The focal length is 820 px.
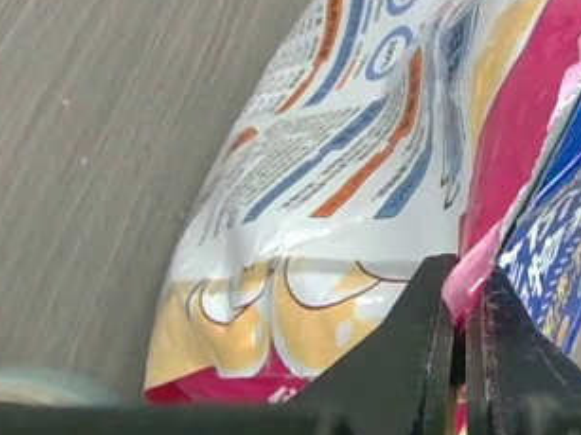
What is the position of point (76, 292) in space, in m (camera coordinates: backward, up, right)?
(-0.427, -0.035, -0.099)

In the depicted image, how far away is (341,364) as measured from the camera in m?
0.10

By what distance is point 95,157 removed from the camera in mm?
453

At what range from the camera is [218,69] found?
478 mm

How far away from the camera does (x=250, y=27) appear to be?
490 mm

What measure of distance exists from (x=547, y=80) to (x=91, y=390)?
309 mm

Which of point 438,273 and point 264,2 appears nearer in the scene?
point 438,273

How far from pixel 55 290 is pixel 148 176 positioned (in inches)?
2.83

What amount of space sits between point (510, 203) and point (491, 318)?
22mm

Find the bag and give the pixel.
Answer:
(426, 95)

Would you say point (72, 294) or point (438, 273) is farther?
point (72, 294)

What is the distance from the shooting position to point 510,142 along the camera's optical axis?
12.7 centimetres

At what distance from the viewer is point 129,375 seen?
0.41 m

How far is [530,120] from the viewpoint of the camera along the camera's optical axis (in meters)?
0.13

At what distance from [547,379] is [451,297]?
3.3 centimetres

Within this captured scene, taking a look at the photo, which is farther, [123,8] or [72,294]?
[123,8]

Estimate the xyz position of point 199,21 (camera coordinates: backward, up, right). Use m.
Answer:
(-0.489, 0.114, -0.050)

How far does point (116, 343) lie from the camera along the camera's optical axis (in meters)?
0.42
